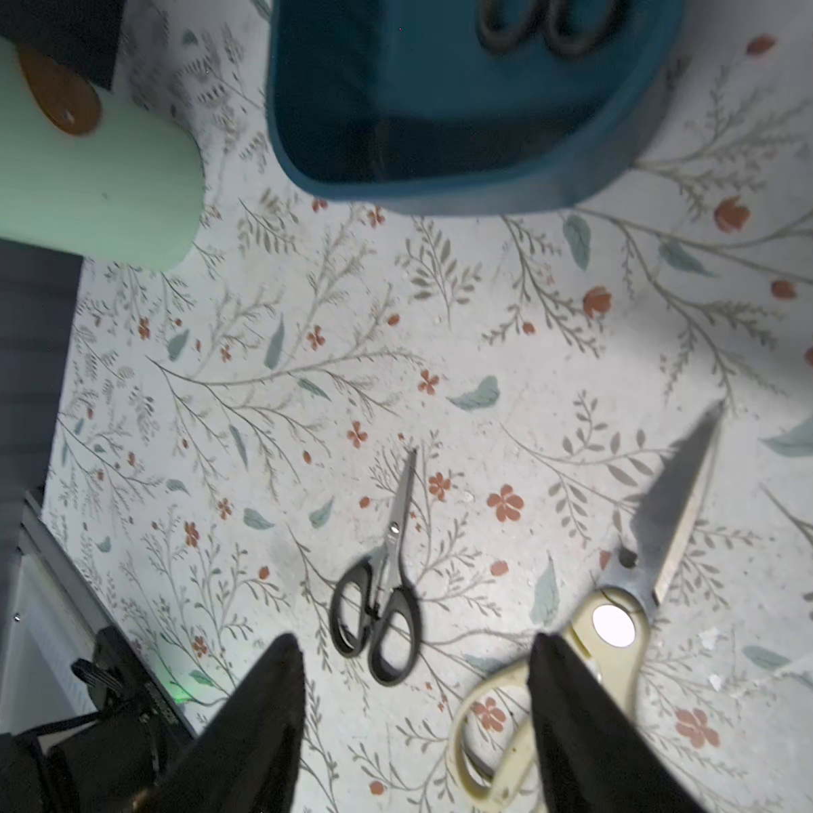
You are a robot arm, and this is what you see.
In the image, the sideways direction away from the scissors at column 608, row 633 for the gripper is left.
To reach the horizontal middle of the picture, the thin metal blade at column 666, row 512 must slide left.
